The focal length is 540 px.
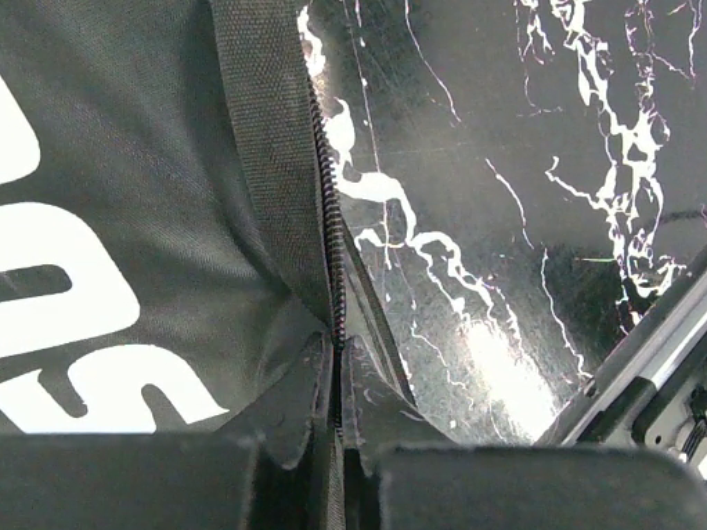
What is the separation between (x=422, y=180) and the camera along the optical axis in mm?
232

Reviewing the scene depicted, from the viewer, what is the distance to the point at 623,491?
32 mm

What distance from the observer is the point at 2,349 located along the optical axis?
0.17m

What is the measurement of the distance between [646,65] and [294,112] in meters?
0.22

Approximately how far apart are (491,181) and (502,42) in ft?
0.20

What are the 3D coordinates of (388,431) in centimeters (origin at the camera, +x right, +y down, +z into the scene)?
(0.5, 2.5, 8.1)

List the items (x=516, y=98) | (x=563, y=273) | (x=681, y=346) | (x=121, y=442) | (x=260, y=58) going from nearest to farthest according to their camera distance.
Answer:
(x=121, y=442) → (x=260, y=58) → (x=516, y=98) → (x=563, y=273) → (x=681, y=346)

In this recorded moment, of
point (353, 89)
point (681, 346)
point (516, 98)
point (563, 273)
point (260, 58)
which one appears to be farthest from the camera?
point (681, 346)

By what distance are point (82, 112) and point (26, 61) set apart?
0.02 metres

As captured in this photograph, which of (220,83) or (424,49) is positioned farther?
(424,49)

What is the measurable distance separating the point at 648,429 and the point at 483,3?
261 mm

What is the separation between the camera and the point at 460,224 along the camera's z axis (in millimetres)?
246

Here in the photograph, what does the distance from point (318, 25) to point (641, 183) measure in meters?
0.20

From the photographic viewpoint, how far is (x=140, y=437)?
3.4cm

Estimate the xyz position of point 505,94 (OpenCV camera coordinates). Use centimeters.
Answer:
(6.9, -7.7, 24.7)

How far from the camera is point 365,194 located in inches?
8.68

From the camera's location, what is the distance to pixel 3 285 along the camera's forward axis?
0.535 feet

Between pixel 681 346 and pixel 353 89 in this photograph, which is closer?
pixel 353 89

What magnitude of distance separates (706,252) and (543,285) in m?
0.14

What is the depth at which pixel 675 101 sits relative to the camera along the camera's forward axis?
0.31 meters

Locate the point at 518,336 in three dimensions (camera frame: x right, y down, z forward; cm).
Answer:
(8.4, 3.7, 27.5)

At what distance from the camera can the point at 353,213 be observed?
21.9 centimetres

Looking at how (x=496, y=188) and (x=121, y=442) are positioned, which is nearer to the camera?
(x=121, y=442)
